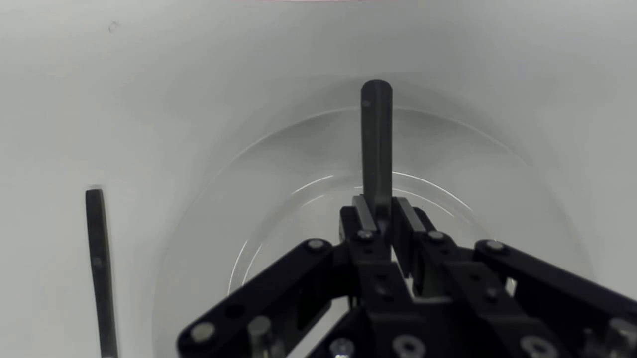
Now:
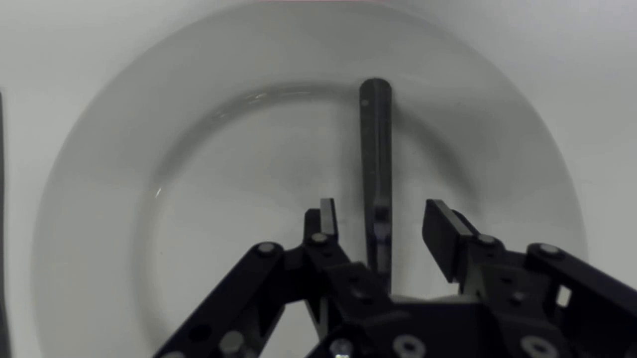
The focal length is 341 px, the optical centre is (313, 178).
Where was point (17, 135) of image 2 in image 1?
[117, 225]
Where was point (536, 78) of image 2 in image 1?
[548, 150]
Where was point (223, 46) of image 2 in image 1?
[290, 149]
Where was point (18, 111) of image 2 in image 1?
[116, 204]
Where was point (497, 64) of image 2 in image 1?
[514, 140]
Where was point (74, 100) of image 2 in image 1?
[161, 192]
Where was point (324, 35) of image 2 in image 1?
hidden
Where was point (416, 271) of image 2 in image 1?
hidden
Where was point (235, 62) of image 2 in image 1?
[299, 160]
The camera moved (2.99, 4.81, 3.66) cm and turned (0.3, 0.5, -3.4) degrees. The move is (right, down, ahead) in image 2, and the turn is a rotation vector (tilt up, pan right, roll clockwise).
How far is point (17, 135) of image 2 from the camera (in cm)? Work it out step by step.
In image 1: (117, 225)
Lens distortion: small
Corrected for the turn = (117, 225) rotated by (-0.3, -0.5, 3.4) degrees = (110, 215)
Shift in x = 110 - 17 = 93 px
Pixels from centre = 110 - 313 = -203 px
Depth = (focal length * move right - pixels from centre * move ahead) / shift = (341 * 2.99 - (-203) * 3.66) / 93 = (1019.59 - (-742.98)) / 93 = 1762.57 / 93 = 19.0 cm
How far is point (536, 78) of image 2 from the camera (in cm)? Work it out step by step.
In image 1: (548, 150)
Lens distortion: small
Corrected for the turn = (548, 150) rotated by (-0.3, -0.5, 3.4) degrees = (545, 166)
Shift in y = 166 - 78 = 88 px
Pixels from centre = 166 - 178 = -12 px
Depth = (focal length * move down - pixels from centre * move ahead) / shift = (341 * 4.81 - (-12) * 3.66) / 88 = (1640.21 - (-43.92)) / 88 = 1684.13 / 88 = 19.1 cm
